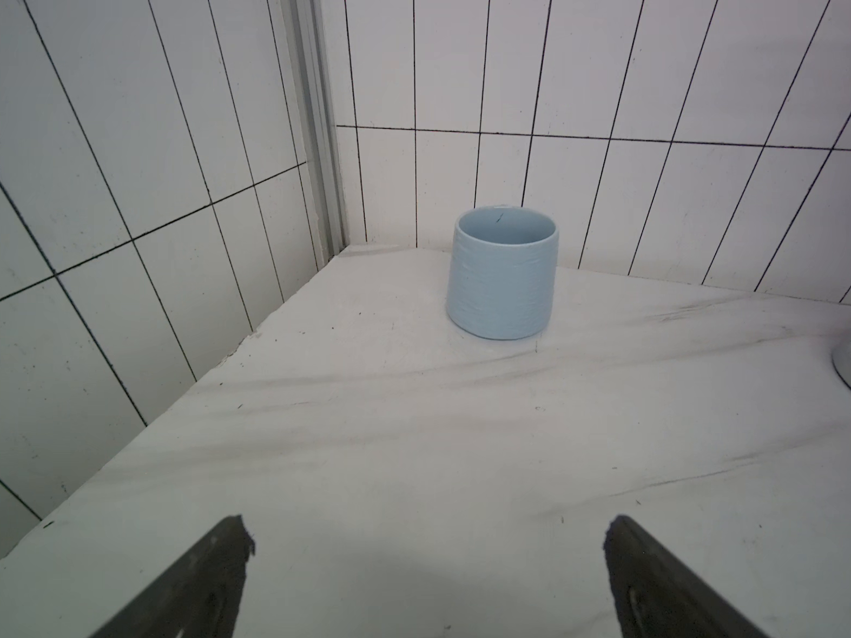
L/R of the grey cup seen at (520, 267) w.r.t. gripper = right
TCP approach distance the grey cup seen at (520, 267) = 0.22m
